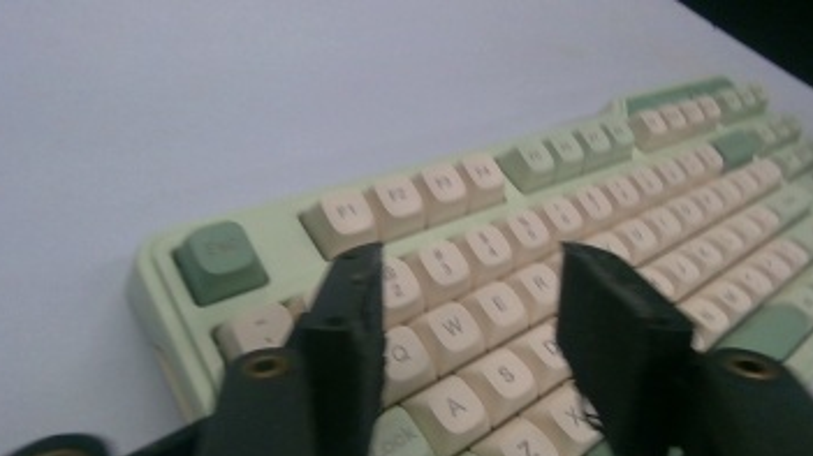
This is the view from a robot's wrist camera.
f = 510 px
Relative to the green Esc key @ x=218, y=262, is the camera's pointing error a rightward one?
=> yes
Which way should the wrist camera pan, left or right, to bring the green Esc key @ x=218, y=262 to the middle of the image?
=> left
